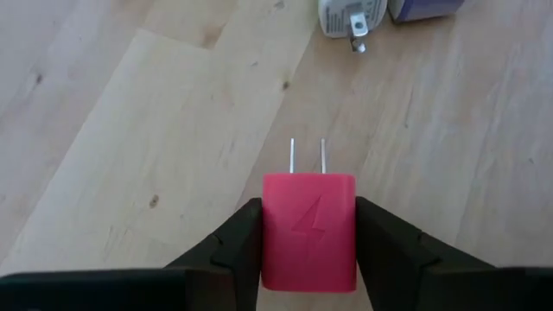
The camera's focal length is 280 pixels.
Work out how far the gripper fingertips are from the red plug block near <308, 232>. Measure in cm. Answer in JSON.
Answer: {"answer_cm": 2.0}
